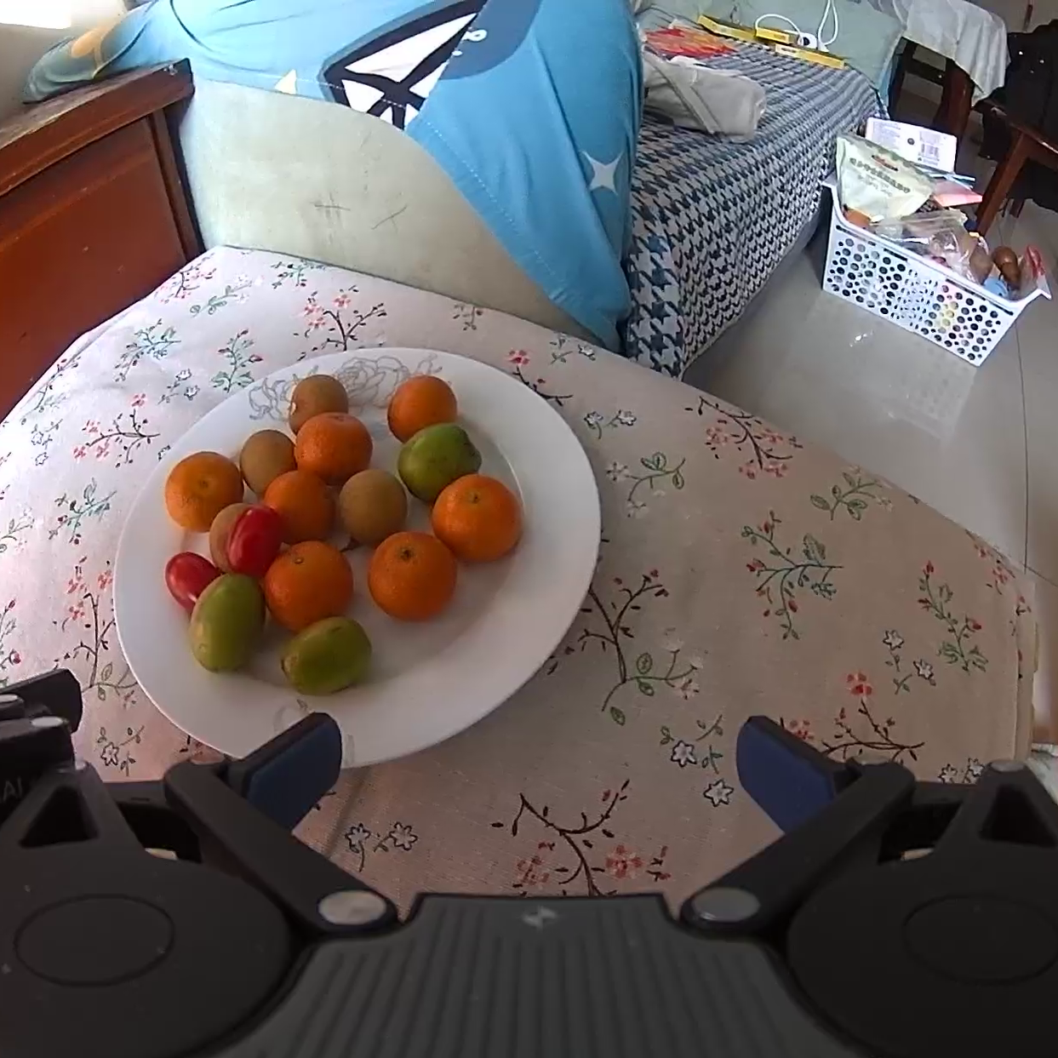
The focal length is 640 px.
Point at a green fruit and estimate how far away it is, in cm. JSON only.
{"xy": [326, 659], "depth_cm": 19.9}
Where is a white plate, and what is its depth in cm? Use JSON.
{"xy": [440, 674], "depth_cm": 21.1}
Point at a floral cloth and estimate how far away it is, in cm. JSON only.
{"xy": [766, 578], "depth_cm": 24.7}
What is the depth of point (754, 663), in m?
0.226
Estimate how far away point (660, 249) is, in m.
0.359
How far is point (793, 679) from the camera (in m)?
0.222
